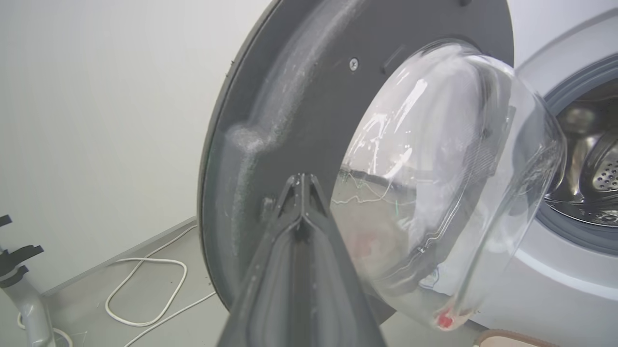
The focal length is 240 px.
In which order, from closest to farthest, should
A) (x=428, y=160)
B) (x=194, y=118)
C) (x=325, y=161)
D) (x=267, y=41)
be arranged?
(x=267, y=41)
(x=325, y=161)
(x=428, y=160)
(x=194, y=118)

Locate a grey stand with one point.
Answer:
[23, 298]

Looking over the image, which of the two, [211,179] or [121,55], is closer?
[211,179]

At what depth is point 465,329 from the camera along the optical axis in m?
0.56

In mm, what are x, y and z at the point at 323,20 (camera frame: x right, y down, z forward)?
(9, -79, 127)

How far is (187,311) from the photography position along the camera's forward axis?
670mm

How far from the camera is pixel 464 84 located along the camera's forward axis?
186mm

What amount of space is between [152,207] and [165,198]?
0.185 feet

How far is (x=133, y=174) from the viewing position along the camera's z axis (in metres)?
0.80

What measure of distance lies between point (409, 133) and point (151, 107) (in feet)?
2.77

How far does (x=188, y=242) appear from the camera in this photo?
95.0cm

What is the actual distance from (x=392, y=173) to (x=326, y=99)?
81 millimetres

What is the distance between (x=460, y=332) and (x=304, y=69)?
736 millimetres

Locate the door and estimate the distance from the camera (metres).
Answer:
(270,145), 0.127 metres

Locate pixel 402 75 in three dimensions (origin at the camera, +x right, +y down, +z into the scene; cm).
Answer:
(6.9, -6.6, 17.0)

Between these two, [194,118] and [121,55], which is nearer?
[121,55]

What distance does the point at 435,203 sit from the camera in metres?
0.20

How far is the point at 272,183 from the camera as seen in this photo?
135 millimetres

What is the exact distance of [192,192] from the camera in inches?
36.27
